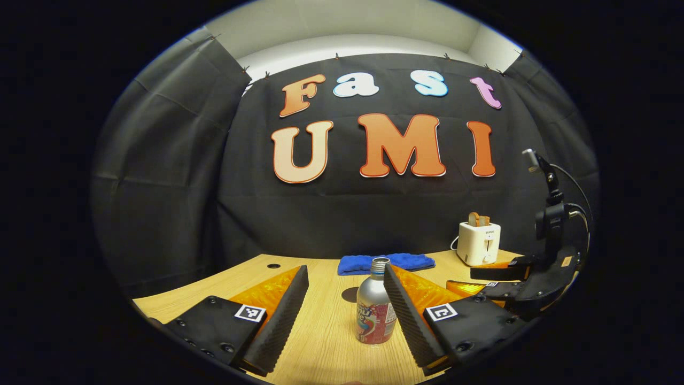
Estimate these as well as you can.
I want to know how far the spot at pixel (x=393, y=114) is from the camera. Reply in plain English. Roughly 68.2 centimetres.
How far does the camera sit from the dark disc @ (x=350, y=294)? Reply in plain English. Around 39.1 centimetres.
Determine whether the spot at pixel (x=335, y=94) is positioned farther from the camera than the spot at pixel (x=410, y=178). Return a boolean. true
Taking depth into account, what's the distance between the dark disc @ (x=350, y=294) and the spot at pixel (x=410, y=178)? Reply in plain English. Around 53.4 centimetres, point to point.
